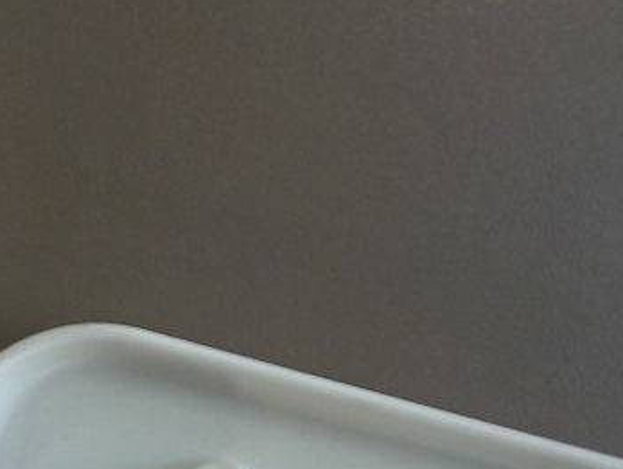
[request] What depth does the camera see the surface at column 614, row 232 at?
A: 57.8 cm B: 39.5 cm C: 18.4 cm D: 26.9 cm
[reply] C
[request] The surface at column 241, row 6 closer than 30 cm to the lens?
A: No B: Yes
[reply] B
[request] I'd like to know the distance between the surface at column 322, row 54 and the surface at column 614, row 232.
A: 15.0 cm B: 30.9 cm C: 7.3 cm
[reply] C
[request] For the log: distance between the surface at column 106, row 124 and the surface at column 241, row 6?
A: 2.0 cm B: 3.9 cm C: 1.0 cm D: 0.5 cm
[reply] B
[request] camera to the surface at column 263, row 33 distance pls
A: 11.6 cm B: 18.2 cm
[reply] B
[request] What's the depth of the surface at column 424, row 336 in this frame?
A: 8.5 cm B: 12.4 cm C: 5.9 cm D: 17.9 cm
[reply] D
